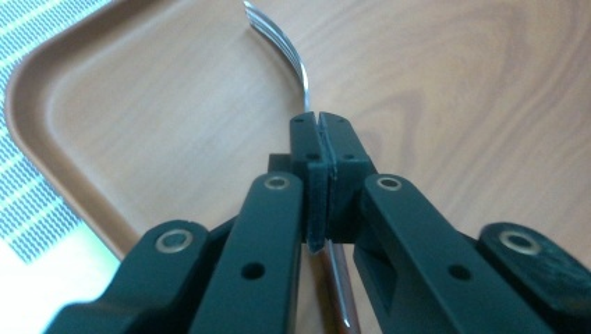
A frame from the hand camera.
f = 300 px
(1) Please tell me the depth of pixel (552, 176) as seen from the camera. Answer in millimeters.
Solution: 168
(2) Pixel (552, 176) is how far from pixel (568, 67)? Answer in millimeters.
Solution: 71
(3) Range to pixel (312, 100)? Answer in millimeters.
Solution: 149
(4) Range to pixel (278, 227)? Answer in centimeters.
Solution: 6.4
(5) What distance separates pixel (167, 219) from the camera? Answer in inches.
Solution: 5.1
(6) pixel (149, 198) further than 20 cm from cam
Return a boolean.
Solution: False
